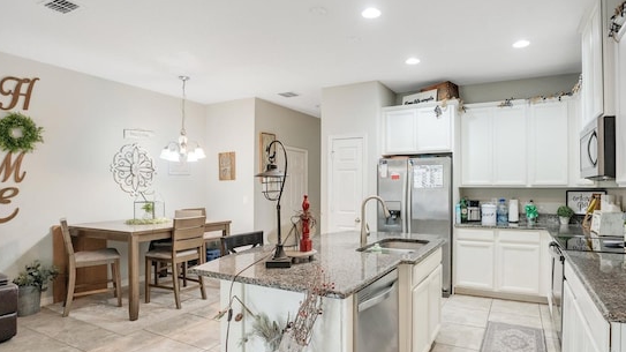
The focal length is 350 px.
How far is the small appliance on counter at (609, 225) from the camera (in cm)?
291.0
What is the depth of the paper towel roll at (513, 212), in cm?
440.2
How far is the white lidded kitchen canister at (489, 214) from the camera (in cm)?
437.9
